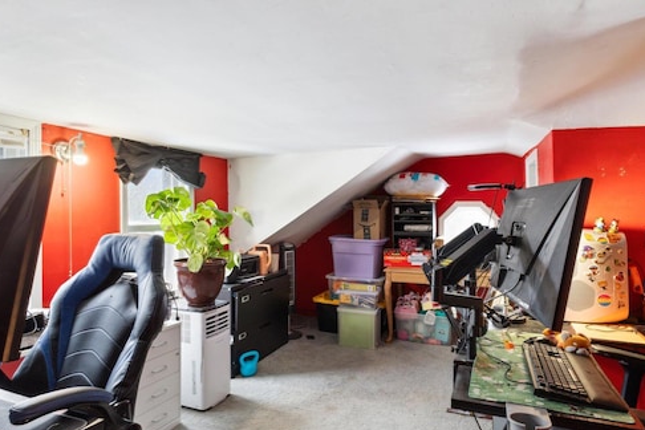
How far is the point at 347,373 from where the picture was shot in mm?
3254

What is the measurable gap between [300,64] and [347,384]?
93.5 inches

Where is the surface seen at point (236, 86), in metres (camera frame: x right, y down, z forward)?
(-0.40, -0.60, 1.95)

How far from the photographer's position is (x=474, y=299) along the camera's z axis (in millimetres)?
1279

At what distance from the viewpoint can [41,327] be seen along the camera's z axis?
6.90 ft

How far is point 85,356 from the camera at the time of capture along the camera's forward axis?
1490 mm

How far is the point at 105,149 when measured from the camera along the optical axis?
302cm

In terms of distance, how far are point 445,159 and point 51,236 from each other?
3.68 m

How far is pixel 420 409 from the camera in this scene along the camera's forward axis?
2632 millimetres

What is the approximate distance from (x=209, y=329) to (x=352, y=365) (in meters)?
1.39

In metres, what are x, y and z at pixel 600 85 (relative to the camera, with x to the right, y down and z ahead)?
(1.26, -0.58, 1.87)

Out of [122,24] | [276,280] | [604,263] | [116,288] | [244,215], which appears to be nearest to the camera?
[122,24]

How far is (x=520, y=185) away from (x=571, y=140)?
1.78 metres

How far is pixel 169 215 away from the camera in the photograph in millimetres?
2699

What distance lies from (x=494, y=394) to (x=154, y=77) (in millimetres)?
1791

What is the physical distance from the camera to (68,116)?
8.06ft

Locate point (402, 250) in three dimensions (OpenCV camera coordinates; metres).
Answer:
(0.86, 0.39, 4.33)

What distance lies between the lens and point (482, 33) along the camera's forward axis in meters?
1.39

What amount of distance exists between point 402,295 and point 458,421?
2.01m

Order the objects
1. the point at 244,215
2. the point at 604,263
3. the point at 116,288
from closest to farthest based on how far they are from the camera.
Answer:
1. the point at 116,288
2. the point at 604,263
3. the point at 244,215

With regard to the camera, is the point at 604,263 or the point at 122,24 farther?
the point at 604,263

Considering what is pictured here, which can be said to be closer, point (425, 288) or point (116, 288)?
point (116, 288)

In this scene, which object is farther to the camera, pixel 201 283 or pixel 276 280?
pixel 276 280
